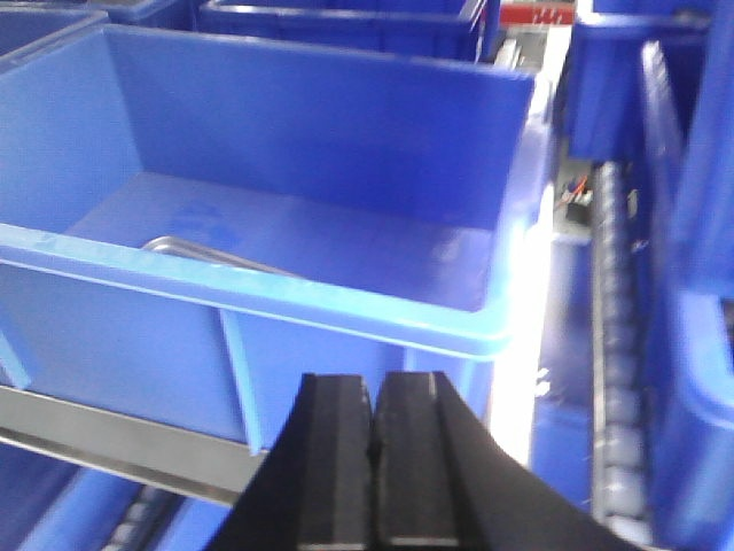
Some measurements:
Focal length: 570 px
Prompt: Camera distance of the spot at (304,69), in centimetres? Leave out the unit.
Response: 55

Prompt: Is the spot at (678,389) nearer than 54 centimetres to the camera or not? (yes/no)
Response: yes

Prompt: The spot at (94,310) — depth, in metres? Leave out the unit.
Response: 0.34

